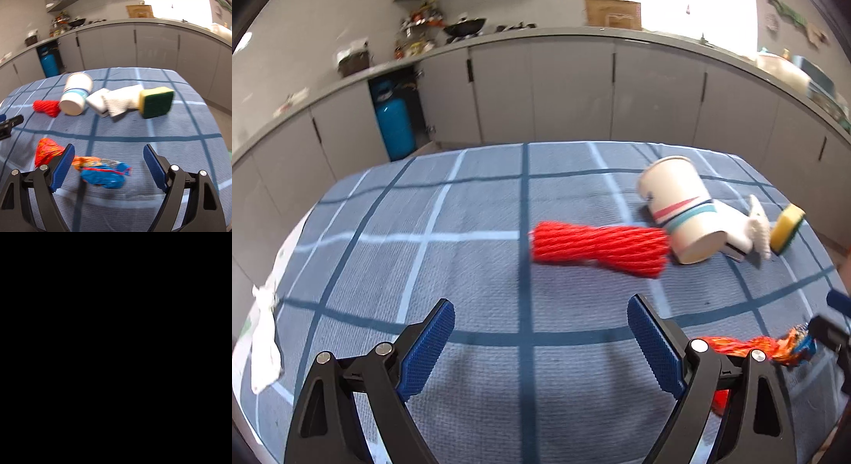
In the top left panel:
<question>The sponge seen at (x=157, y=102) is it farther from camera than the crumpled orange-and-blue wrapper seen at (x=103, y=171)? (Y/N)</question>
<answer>Y</answer>
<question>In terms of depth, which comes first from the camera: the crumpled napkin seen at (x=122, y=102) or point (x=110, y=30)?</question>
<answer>the crumpled napkin seen at (x=122, y=102)</answer>
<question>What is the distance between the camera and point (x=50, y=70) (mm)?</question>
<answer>1501 mm</answer>
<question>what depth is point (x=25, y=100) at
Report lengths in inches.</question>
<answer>12.8 in</answer>
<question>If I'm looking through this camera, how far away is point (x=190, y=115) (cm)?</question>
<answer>20.4 cm</answer>
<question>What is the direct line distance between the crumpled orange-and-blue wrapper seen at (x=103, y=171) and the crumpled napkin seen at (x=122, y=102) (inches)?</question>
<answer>5.1 in</answer>
